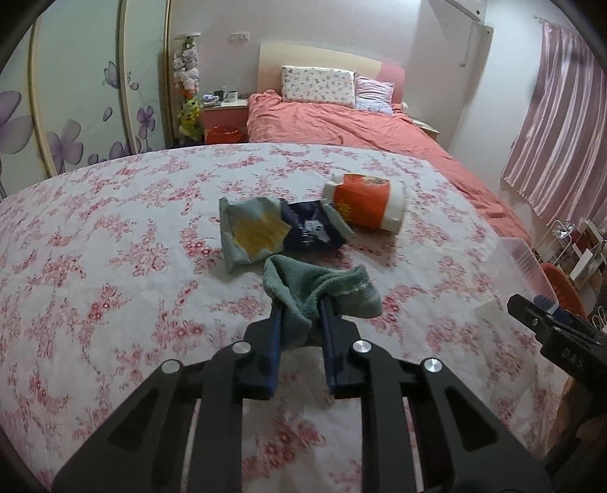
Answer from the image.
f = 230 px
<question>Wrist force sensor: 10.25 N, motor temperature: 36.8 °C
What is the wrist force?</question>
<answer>10.25 N</answer>
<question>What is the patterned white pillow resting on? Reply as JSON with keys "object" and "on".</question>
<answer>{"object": "patterned white pillow", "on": "bed"}</answer>
<question>The flowered table at column 114, row 235 — depth? A rough figure will do.</question>
<answer>approx. 181 mm</answer>
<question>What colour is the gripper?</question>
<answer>The gripper is black.</answer>
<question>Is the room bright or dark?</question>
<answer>Fairly bright, with daylight</answer>
